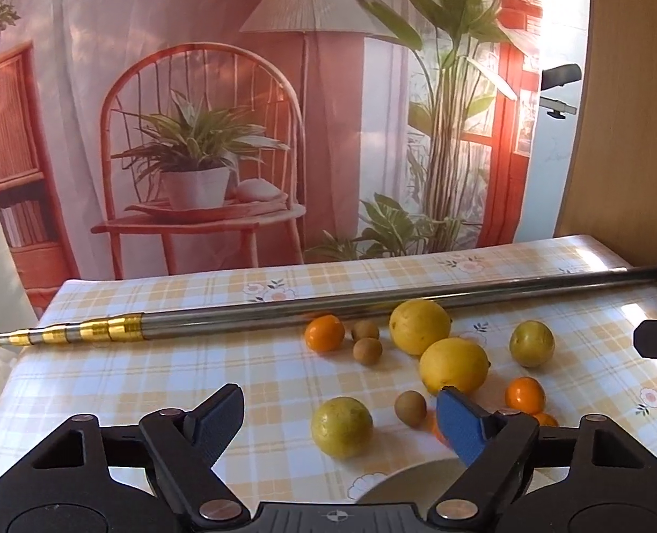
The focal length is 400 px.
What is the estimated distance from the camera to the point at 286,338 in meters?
0.414

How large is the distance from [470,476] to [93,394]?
381 millimetres

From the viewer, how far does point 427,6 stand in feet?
2.071

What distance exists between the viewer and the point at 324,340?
1.254ft

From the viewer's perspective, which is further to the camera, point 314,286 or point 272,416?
point 314,286

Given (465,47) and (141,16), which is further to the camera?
(465,47)

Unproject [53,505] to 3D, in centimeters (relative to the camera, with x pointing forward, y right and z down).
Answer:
(4.9, -4.9, 4.1)

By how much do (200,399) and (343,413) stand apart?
14.1 centimetres

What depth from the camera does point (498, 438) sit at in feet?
0.268

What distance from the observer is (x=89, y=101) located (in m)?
0.638

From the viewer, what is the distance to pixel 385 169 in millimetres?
800

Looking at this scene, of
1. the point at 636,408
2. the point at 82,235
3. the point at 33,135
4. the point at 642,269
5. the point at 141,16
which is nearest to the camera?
the point at 636,408

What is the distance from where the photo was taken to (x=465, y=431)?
4.26 inches

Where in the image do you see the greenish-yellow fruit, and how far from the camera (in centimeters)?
(342, 426), 27.2 centimeters

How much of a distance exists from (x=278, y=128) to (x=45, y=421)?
2.052 ft

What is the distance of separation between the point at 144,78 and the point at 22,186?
0.375 metres

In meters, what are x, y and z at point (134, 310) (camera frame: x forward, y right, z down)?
(0.456, -0.240, 0.051)

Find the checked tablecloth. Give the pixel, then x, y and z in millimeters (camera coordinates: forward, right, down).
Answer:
(131, 395), at (335, -188, 120)

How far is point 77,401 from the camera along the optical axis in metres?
0.322
